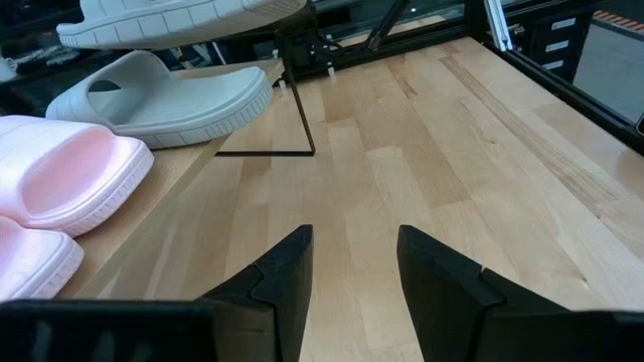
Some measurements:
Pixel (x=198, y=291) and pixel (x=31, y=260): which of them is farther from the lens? pixel (x=198, y=291)
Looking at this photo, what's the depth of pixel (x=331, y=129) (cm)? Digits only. 52.9
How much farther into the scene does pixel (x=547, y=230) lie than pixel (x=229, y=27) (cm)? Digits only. 5.2
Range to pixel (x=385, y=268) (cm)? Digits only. 31.6
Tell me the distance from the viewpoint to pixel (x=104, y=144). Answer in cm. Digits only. 23.9
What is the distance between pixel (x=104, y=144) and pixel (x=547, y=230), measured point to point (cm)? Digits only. 38.9
